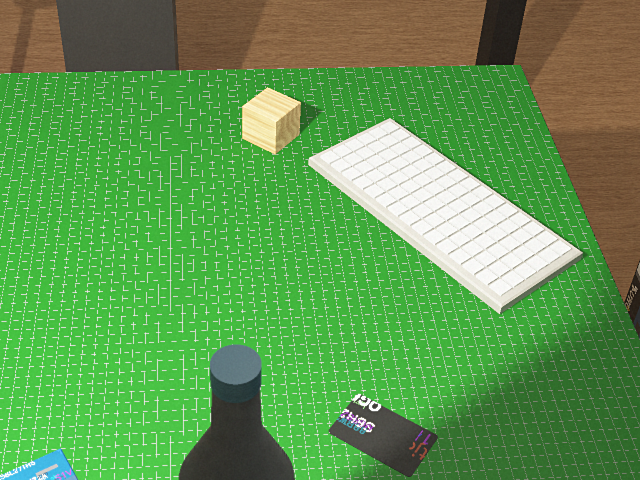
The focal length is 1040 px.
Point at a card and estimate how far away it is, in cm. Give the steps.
Location: (383, 435)
Edge pixels: (343, 412), (424, 457)
Size in pixels = √((424 − 343)² + (457 − 412)²) = 93 px
Physical size ≈ 8.5 cm
Distance = focal length × physical size / size in pixels = 1040 × 8.5 / 93 = 95.1 cm
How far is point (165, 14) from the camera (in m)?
2.006
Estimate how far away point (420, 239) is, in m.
1.110
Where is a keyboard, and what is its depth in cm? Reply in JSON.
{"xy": [446, 214], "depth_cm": 113.7}
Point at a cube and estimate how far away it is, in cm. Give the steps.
Location: (271, 120)
Edge pixels: (242, 107), (298, 133)
Size in pixels = √((298 − 242)² + (133 − 107)²) = 62 px
Physical size ≈ 7.7 cm
Distance = focal length × physical size / size in pixels = 1040 × 7.7 / 62 = 129.2 cm
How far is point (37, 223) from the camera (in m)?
1.119
